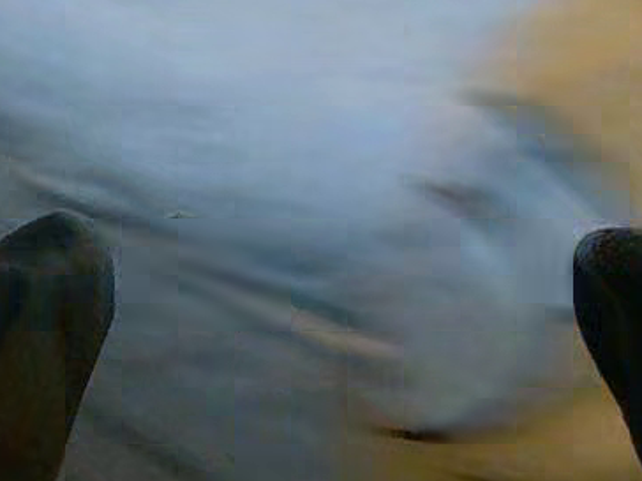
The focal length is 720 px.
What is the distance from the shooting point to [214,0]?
47.8cm

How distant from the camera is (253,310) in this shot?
1.165 feet

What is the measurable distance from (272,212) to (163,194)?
66 mm

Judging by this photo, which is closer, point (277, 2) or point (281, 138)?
point (281, 138)

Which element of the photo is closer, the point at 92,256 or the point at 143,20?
the point at 92,256

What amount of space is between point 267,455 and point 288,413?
41 millimetres

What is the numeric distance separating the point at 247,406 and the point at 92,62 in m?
0.23

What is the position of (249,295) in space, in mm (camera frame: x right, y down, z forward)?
(-37, 27, 357)

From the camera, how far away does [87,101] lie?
16.45 inches

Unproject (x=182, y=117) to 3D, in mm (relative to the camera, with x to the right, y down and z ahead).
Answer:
(-82, -72, 404)

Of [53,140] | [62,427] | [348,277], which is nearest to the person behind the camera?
[62,427]

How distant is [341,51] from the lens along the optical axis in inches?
16.81

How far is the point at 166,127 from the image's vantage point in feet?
1.32

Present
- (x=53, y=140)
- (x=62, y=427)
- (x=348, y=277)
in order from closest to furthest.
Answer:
(x=62, y=427)
(x=348, y=277)
(x=53, y=140)

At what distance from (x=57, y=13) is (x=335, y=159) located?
245mm

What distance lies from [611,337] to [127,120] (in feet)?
1.17

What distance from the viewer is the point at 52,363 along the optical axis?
79 millimetres

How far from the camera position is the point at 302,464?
0.38 m

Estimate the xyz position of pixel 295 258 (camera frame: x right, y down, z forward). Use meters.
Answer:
(-0.014, 0.008, 0.350)

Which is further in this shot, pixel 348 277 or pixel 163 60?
pixel 163 60

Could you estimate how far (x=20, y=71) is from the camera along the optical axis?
437 mm

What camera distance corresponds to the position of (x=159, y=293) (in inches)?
14.85
